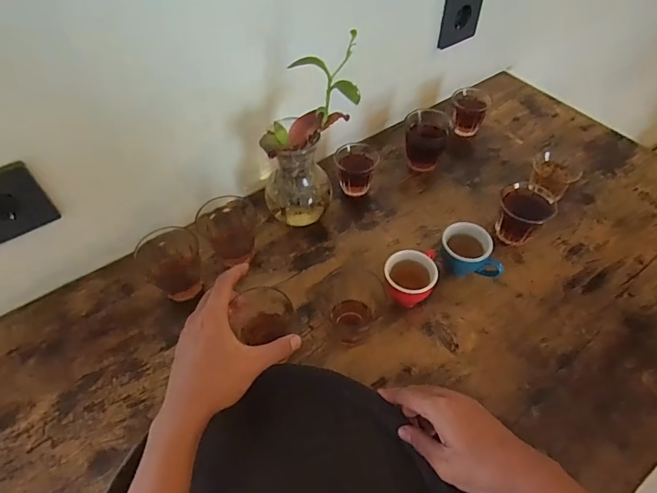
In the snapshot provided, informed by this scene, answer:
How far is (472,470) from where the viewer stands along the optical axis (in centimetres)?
38.6

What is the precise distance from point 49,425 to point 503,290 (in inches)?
22.68

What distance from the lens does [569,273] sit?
57.6 cm

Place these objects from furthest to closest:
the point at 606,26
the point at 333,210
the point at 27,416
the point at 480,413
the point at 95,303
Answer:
the point at 606,26 > the point at 333,210 > the point at 95,303 > the point at 27,416 > the point at 480,413

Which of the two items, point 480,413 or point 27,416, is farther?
point 27,416

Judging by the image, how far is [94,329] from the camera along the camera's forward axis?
0.555 metres

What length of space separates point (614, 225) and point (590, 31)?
4.682ft

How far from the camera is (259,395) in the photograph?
0.454m

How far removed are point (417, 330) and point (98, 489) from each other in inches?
15.45

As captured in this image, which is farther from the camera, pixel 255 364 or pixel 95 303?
pixel 95 303

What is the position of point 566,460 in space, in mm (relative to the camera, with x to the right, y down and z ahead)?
(248, 223, 448)

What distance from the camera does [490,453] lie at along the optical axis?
1.260 feet

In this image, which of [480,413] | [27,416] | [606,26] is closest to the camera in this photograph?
[480,413]

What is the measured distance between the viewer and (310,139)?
55.0 cm

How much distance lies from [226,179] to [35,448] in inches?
15.84

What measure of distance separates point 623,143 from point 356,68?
48.5cm

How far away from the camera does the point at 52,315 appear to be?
56.7 cm

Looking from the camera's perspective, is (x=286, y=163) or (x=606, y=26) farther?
(x=606, y=26)

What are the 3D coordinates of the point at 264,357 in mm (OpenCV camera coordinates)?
(-64, 110, 425)

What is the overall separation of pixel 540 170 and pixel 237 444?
567 mm

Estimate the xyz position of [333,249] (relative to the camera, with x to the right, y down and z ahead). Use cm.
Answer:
(0.7, 0.5, 62.6)

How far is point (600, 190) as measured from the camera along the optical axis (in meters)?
0.680

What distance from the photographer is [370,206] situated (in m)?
0.678
